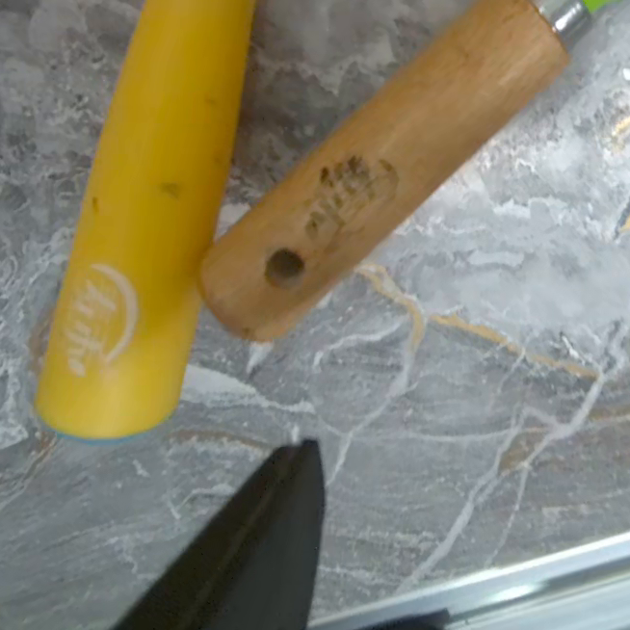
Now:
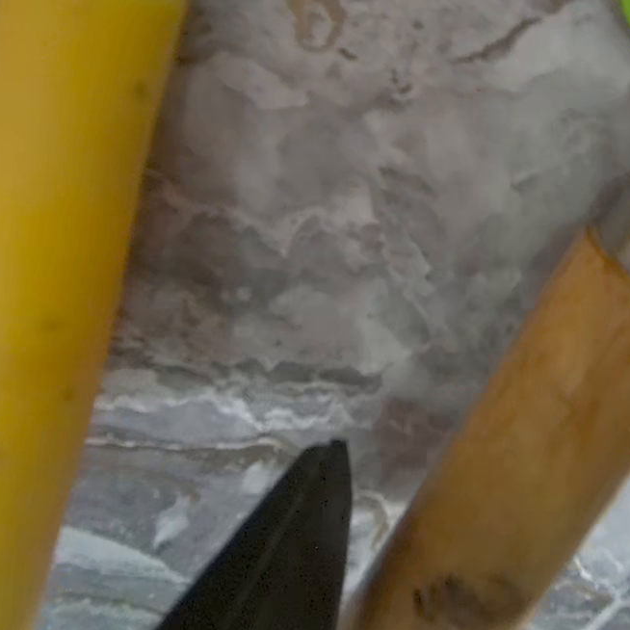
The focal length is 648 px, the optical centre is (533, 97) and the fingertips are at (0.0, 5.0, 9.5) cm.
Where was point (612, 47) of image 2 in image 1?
out of view
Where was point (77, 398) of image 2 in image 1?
[221, 163]
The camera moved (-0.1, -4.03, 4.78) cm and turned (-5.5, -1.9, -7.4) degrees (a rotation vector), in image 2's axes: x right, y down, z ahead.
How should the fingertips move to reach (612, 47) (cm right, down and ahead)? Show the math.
Same point in image 1: out of view, so can't triangulate
Estimated depth ~ 8.0 cm
Right of the camera = (x - centre x) * depth / focal length = (612 - 533) * 8.0 / 648 = 1.0 cm
Down from the camera = (y - centre y) * depth / focal length = (47 - 97) * 8.0 / 648 = -0.6 cm
Offset = (right, down, depth) - fingertips = (1.0, -0.6, 8.0) - (0.0, 5.0, 9.5) = (1.0, -5.6, -1.5) cm
Between the fingers? no
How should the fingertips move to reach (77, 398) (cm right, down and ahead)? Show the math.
Same point in image 1: (221, 163)
Lens distortion: small
Corrected for the turn = (221, 163) rotated by (5.5, 1.9, 7.4) degrees = (246, 62)
Shift in y = 62 - 398 = -336 px
Pixels from centre = 62 - 97 = -35 px
Depth = (focal length * move down - pixels from centre * move ahead) / shift = (648 * (-4.03) - (-35) * 4.78) / (-336) = (-2611.44 - (-167.3)) / (-336) = -2444.14 / (-336) = 7.3 cm
Right of the camera ~ -5.1 cm
Down from the camera ~ 3.2 cm
Offset = (right, down, depth) - fingertips = (-5.1, 3.2, 7.3) - (0.0, 5.0, 9.5) = (-5.1, -1.8, -2.2) cm
Between the fingers? no
